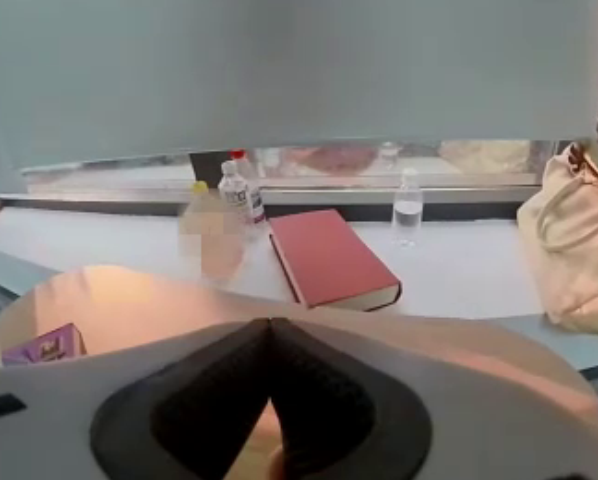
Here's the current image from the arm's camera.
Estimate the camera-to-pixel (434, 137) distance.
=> Somewhere near 19.1 inches.
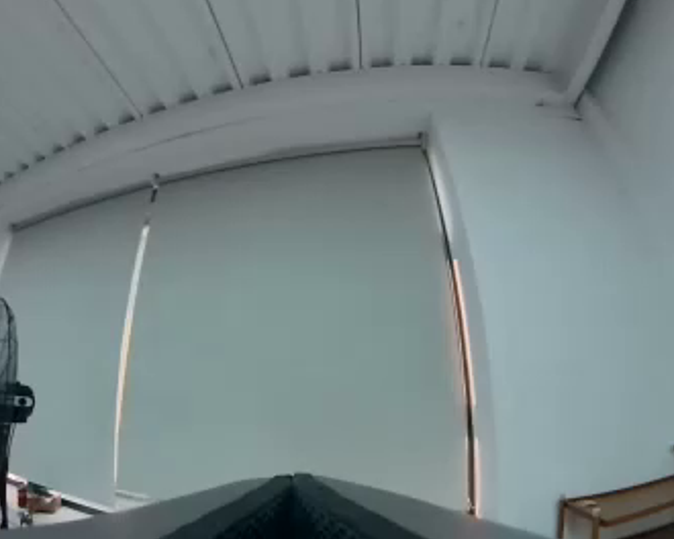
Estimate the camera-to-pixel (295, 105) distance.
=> Somewhere near 67.8 inches.
